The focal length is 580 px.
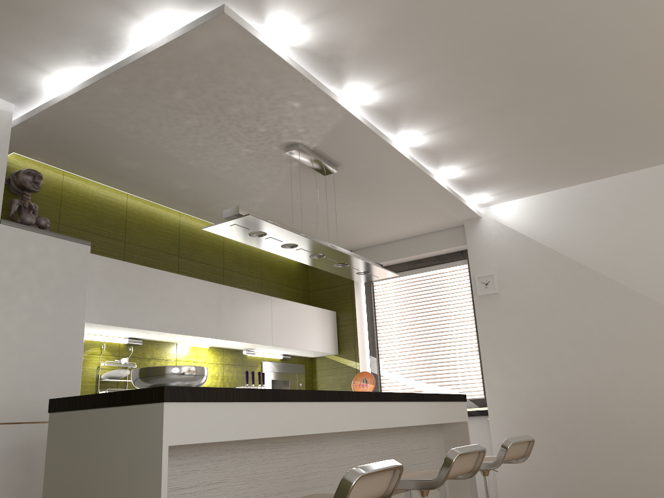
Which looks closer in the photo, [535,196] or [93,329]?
[93,329]

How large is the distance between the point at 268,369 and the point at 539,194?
2.85m

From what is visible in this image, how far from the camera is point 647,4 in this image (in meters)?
2.66

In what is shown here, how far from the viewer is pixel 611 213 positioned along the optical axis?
4561 millimetres

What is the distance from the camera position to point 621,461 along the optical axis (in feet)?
13.6

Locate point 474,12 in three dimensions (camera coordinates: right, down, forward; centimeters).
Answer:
(66, -109, 265)

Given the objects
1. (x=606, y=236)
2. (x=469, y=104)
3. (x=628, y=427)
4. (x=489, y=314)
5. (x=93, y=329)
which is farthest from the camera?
(x=489, y=314)

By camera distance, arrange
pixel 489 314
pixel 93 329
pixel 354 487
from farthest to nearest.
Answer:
pixel 489 314
pixel 93 329
pixel 354 487

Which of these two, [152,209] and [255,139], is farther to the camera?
[152,209]

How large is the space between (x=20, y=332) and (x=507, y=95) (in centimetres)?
296

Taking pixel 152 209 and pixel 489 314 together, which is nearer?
pixel 152 209

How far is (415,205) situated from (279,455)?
2.62 meters

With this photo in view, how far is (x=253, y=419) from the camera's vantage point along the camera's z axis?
7.55 feet

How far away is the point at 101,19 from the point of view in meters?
2.55

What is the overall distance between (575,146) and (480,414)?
7.52 ft

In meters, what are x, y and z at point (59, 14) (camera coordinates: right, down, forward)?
(-1.19, -1.02, 2.51)

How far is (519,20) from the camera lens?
2717mm

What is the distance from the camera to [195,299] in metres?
4.22

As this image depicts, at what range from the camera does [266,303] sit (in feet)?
16.2

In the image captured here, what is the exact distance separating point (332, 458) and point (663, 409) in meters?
2.57

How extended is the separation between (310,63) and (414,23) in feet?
1.86

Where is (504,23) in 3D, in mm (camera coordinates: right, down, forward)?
(821, -1071, 2732)

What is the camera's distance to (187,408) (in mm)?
2024
